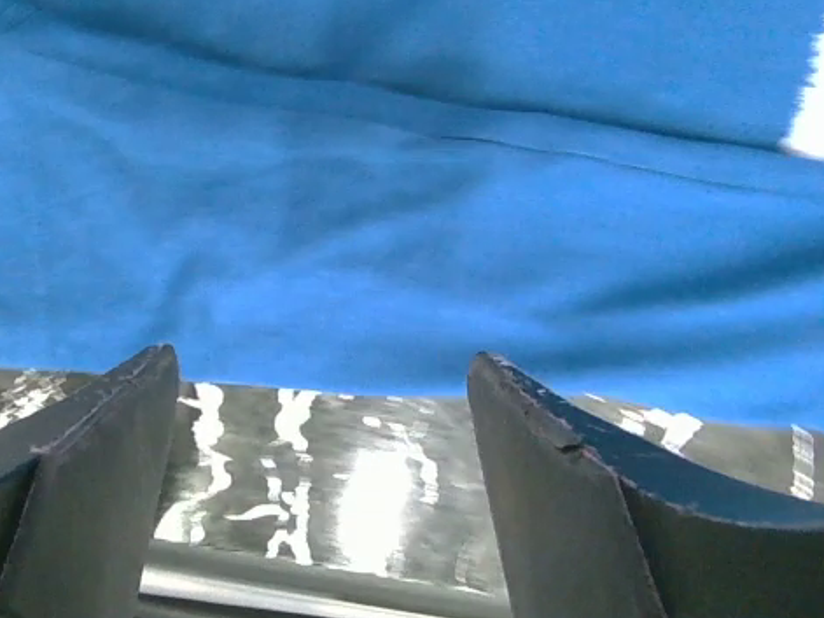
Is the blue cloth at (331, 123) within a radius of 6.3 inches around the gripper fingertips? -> Yes
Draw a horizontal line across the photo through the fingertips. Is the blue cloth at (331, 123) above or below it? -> Above
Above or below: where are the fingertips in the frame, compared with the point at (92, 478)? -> Above
